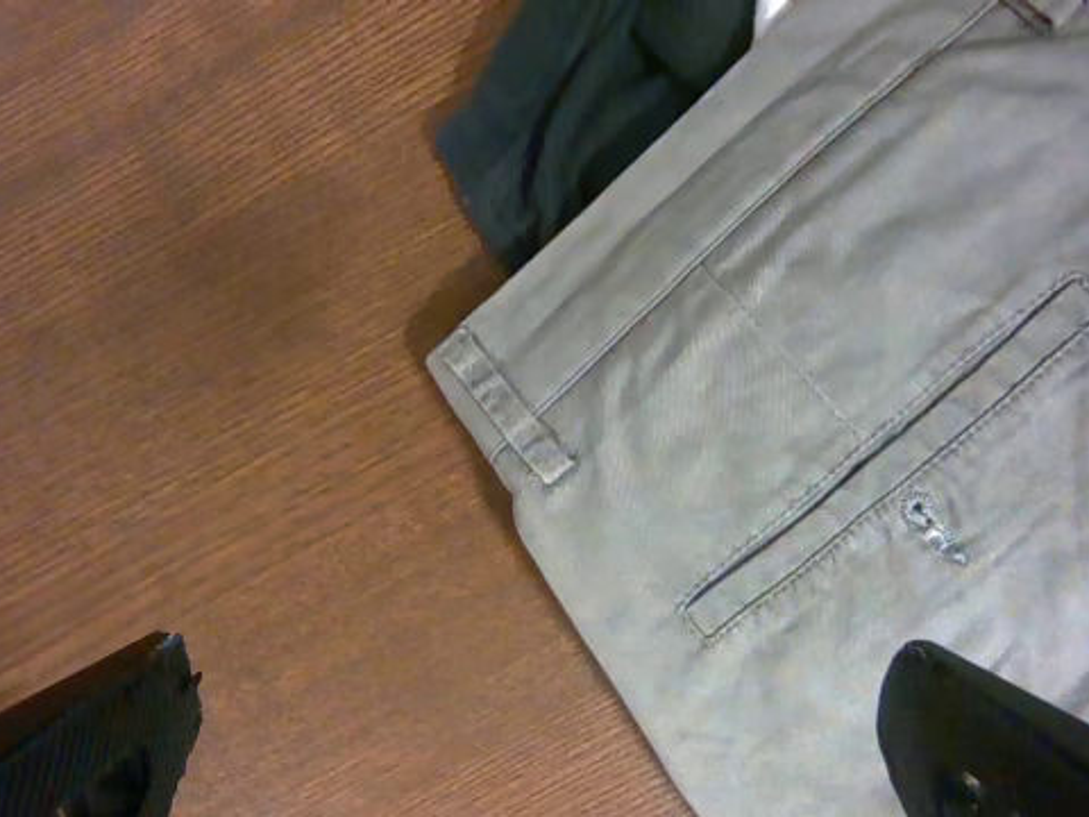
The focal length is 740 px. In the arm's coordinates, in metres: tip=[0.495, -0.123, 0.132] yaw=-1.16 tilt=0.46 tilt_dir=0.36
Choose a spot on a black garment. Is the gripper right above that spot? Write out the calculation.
Black garment: pixel (602, 64)
Spot straight below the gripper: (528, 536)
Offset right in the picture: about 0.022 m
Offset up in the picture: about 0.142 m
Picture right, in the arm's axes = (cos(yaw), sin(yaw)) = (cos(-1.16), sin(-1.16)) = (0.399, -0.917)
Picture up, in the arm's axes = (-sin(yaw), cos(yaw)) = (0.917, 0.399)
Move = offset right * picture right + offset up * picture up = 0.022 * (0.399, -0.917) + 0.142 * (0.917, 0.399) = (0.139, 0.036) m
Goal = tip + move = (0.495, -0.123) + (0.139, 0.036) = (0.634, -0.087) m
Distance to move = sqrt(0.139^2 + 0.036^2) = 0.144 m
Lined up (within 0.02 m)? 0.144 >= 0.02, so no
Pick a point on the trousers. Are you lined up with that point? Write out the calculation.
Trousers: pixel (858, 386)
Spot straight below the gripper: (528, 536)
Offset right in the picture: about 0.090 m
Offset up in the picture: about 0.044 m
Picture right, in the arm's axes = (cos(yaw), sin(yaw)) = (cos(-1.16), sin(-1.16)) = (0.399, -0.917)
Picture up, in the arm's axes = (-sin(yaw), cos(yaw)) = (0.917, 0.399)
Move = offset right * picture right + offset up * picture up = 0.090 * (0.399, -0.917) + 0.044 * (0.917, 0.399) = (0.076, -0.065) m
Goal = tip + move = (0.495, -0.123) + (0.076, -0.065) = (0.571, -0.188) m
Distance to move = sqrt(0.076^2 + (-0.065)^2) = 0.100 m
Lined up (within 0.02 m)? 0.100 >= 0.02, so no
